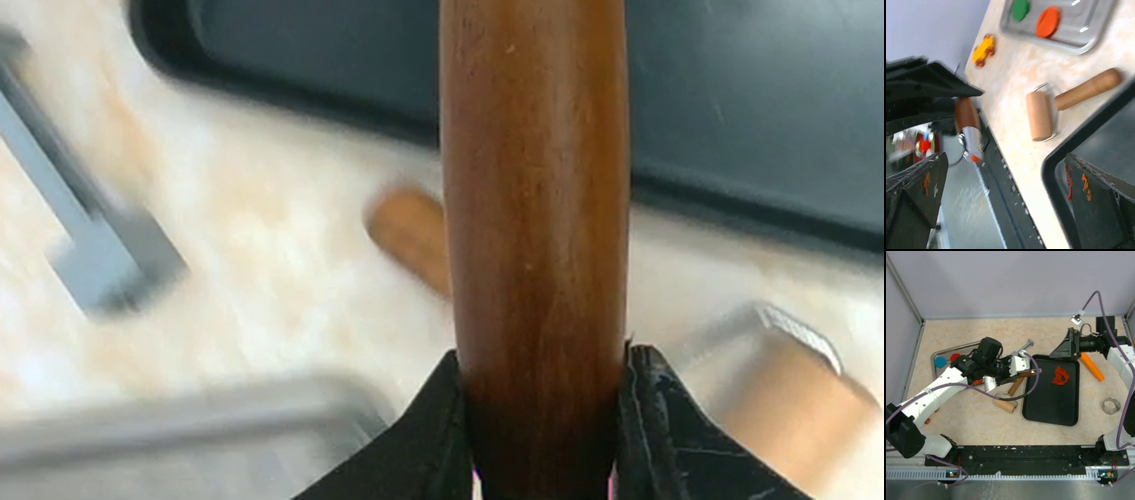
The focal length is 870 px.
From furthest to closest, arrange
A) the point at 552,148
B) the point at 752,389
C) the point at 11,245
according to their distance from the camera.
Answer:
1. the point at 11,245
2. the point at 752,389
3. the point at 552,148

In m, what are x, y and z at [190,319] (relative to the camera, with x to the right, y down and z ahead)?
(-0.105, 0.030, 0.385)

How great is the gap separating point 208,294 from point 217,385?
0.039 m

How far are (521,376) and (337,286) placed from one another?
0.825 feet

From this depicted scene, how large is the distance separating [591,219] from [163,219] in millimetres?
308

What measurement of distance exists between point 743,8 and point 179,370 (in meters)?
0.275

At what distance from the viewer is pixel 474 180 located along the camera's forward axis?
11.5cm

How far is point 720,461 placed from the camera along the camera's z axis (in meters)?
0.091

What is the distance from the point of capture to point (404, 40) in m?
0.352

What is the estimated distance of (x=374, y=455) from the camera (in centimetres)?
9.8

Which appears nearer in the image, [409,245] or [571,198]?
[571,198]

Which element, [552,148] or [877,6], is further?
[877,6]

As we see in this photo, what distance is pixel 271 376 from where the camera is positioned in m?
0.373

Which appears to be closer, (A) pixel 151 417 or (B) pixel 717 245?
(B) pixel 717 245

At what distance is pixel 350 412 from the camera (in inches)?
14.09

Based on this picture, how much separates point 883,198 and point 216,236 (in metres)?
0.268

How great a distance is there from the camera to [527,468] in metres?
0.119

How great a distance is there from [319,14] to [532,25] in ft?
0.894

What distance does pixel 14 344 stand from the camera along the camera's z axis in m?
0.415

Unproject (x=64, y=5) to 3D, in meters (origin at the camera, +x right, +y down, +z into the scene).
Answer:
(-0.164, -0.108, 0.404)

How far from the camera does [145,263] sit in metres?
0.360

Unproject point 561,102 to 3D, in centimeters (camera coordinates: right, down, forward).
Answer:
(1.5, -1.9, 10.9)

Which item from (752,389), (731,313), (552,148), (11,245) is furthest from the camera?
(11,245)
